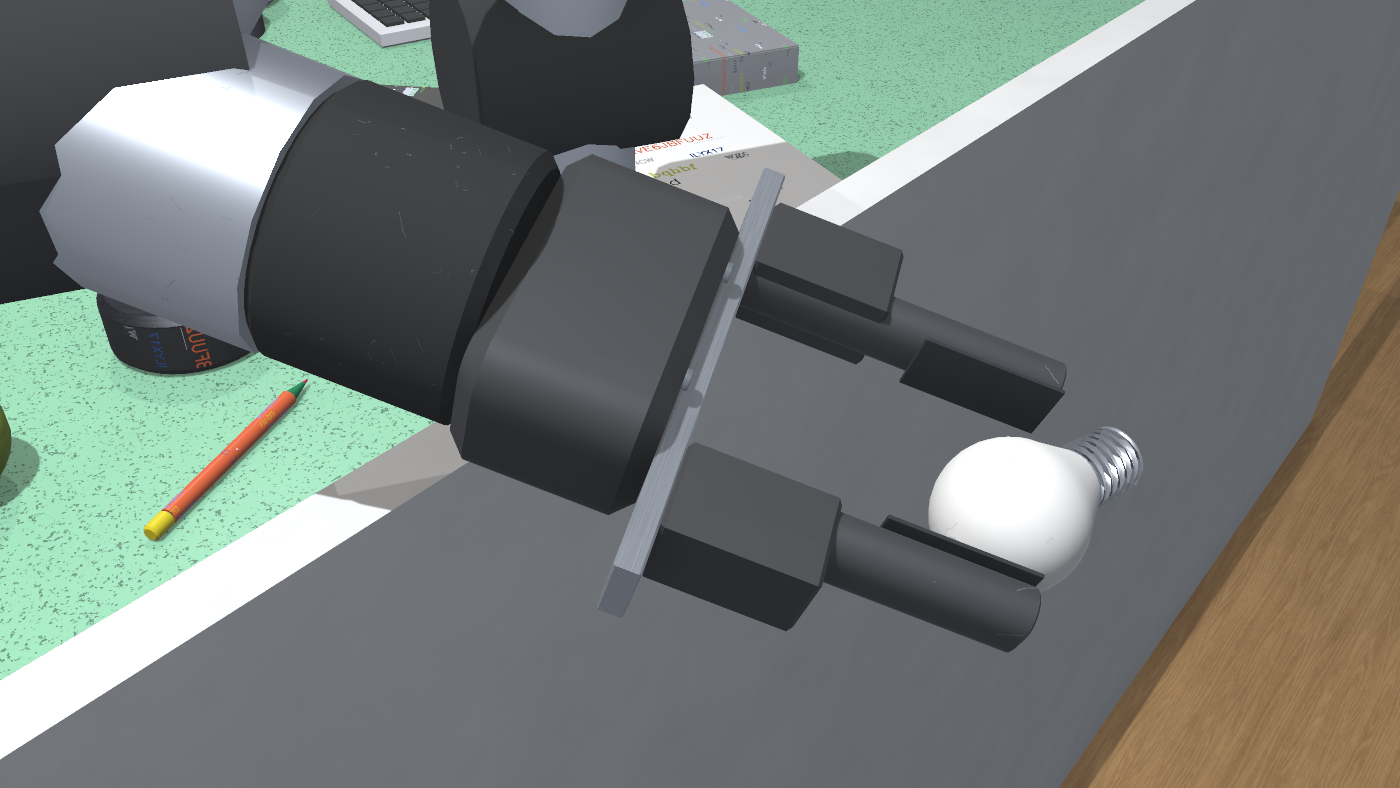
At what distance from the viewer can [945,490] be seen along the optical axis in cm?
27.2

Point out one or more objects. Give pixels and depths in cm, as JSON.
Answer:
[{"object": "bulb", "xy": [1033, 497], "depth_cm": 26.1}]

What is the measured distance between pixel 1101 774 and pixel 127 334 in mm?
1074

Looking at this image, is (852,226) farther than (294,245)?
Yes

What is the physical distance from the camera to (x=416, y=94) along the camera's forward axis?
0.887 m

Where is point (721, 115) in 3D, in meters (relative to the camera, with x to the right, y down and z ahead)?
(0.015, -0.197, 0.859)

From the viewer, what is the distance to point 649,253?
0.271 m

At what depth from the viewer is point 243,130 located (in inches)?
9.73

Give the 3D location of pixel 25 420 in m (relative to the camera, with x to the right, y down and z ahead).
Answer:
(-0.329, 0.013, 0.592)

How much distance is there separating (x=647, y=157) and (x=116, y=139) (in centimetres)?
57.1

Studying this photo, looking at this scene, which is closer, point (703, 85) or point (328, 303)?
point (328, 303)

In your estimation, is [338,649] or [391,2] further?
[391,2]

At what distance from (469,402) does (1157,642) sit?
1.350m

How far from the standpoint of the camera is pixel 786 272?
0.291 metres

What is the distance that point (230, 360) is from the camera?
0.629 metres

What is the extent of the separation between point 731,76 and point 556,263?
2.322ft

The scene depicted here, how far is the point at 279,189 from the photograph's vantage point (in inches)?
9.68

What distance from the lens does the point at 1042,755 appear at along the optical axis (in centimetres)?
112.6
